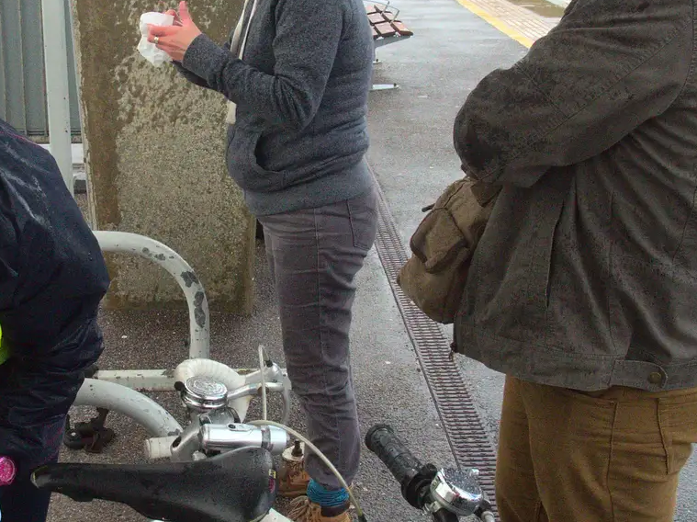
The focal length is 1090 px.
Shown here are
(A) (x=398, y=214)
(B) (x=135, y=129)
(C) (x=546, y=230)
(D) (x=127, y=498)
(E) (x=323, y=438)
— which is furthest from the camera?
(A) (x=398, y=214)

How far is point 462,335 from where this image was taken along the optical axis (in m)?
2.23

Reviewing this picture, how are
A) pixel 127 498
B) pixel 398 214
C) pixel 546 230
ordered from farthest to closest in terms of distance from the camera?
pixel 398 214, pixel 546 230, pixel 127 498

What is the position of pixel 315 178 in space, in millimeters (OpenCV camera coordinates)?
(-91, -222, 2960)

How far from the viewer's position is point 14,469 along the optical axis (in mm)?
1869

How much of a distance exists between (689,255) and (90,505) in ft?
7.53

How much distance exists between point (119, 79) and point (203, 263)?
0.90 meters

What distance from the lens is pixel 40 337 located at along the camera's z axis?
181 cm

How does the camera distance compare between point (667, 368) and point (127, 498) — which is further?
point (667, 368)

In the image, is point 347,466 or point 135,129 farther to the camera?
point 135,129

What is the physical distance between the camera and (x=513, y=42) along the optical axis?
457 inches

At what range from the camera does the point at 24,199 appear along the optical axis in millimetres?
1679

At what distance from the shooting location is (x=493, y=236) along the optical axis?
2.14m

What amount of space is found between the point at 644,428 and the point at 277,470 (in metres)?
1.54

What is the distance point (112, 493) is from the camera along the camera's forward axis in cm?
168

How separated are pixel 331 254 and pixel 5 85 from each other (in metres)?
4.00

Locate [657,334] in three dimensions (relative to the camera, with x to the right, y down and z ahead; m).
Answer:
(0.55, 0.13, 2.04)

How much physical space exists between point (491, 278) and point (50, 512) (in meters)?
2.00

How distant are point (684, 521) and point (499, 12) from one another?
1065 cm

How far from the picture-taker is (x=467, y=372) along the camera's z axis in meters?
4.75

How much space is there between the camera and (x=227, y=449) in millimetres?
1924

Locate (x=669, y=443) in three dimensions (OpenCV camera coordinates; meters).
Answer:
(0.60, 0.34, 2.14)

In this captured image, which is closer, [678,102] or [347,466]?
[678,102]
